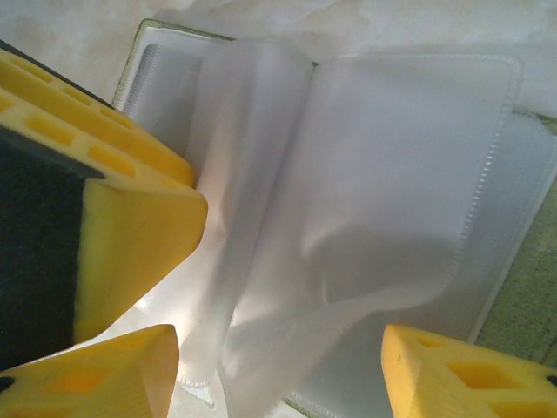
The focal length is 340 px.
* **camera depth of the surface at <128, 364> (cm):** 6.8
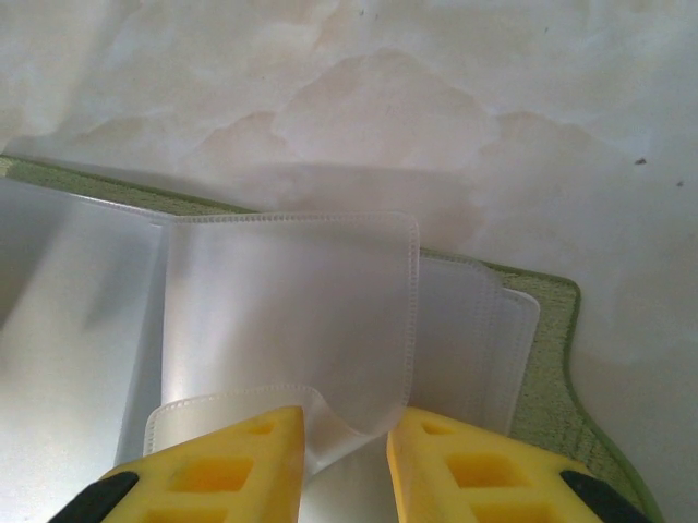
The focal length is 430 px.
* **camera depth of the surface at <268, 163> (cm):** 10.3
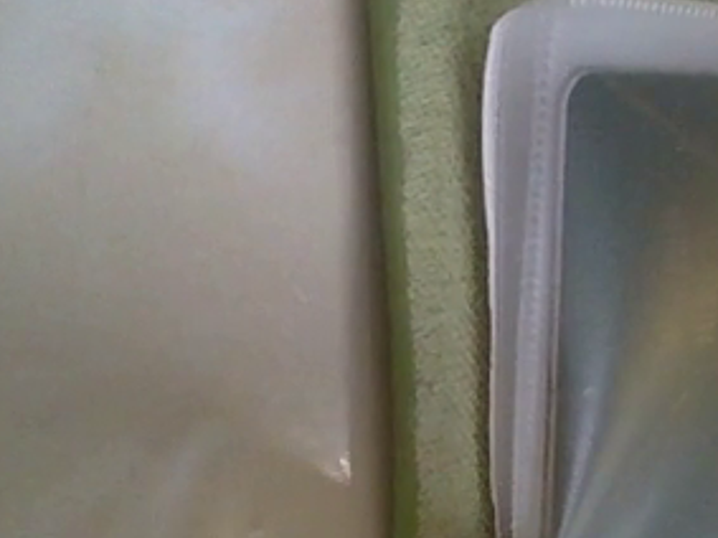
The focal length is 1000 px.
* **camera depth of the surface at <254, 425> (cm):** 8.1
